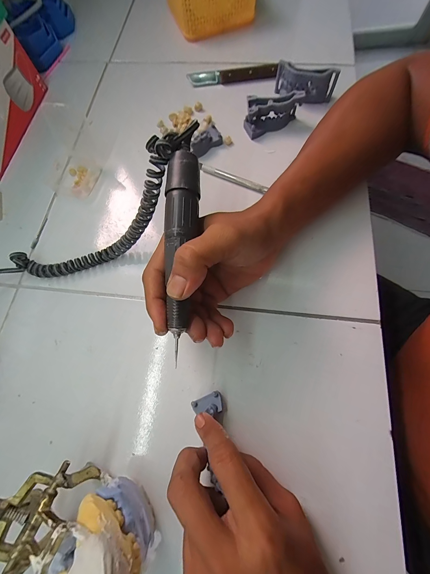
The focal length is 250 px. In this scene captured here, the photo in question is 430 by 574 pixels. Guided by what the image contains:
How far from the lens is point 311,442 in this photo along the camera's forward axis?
0.225 meters

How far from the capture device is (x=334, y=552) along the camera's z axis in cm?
20.1

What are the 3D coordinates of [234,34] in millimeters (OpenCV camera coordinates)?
(33, -413, 414)

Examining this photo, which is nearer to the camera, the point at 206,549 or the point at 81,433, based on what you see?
the point at 206,549

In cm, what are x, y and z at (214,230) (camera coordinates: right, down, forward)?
(-0.1, -4.2, 18.8)

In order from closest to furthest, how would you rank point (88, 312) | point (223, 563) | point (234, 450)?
point (223, 563)
point (234, 450)
point (88, 312)

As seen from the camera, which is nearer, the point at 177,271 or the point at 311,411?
the point at 177,271

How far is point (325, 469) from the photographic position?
0.218 meters

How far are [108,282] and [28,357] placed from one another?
111mm

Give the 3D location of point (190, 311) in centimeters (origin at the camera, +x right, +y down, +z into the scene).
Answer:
(-2.1, 2.1, 21.5)

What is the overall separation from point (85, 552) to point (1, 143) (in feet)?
1.462

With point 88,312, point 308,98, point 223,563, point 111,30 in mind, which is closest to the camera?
point 223,563

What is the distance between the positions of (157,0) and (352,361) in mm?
666

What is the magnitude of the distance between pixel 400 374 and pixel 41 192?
21.64 inches

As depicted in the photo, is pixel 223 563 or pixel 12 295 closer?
pixel 223 563

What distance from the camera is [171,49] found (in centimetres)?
45.9

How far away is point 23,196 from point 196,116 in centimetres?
26.2

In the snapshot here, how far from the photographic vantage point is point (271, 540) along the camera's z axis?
14.4cm

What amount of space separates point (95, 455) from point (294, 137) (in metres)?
0.438

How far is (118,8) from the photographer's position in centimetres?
48.4

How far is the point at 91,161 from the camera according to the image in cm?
34.1

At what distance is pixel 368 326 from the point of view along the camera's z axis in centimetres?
25.8

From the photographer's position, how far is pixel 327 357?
0.822 feet
